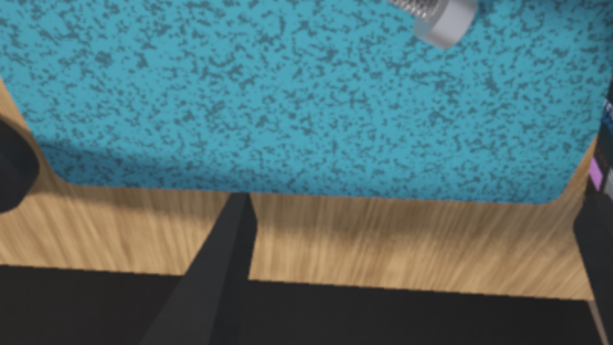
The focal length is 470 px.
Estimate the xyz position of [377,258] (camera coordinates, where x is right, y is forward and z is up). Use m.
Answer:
(0.059, 0.388, -0.070)

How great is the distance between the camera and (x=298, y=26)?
231mm

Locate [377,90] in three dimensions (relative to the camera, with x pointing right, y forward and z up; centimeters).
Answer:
(4.0, 25.6, 4.5)

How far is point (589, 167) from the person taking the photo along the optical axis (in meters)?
0.289

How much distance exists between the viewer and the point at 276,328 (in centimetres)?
61.9

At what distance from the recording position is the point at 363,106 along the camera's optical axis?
265 mm

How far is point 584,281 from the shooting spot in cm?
39.7

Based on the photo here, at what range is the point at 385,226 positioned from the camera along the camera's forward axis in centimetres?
35.4

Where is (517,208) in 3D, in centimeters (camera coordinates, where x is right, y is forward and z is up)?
(15.3, 32.7, -2.6)

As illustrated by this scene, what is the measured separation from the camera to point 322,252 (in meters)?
0.386

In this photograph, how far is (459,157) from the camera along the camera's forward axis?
291mm

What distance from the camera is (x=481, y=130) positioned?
0.272 metres
